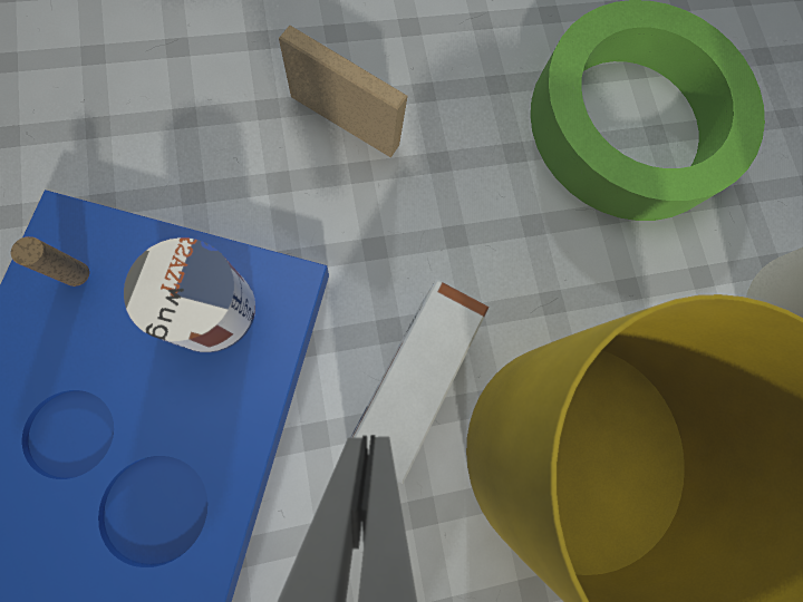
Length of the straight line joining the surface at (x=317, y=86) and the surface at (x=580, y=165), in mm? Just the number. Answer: 125
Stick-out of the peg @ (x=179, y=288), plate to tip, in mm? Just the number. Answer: 35
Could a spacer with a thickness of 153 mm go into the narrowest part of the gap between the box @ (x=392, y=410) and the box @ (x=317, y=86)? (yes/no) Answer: no
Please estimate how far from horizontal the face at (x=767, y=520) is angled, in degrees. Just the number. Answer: 89
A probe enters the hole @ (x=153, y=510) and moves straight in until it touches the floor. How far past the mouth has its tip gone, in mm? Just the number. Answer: 4
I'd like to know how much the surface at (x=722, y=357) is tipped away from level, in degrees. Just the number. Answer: 89
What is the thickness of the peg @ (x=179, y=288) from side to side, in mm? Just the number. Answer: 35
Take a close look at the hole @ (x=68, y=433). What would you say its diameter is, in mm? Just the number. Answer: 32
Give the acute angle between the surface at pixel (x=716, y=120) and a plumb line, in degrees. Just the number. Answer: 0
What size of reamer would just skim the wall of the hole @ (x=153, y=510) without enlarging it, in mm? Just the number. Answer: 38
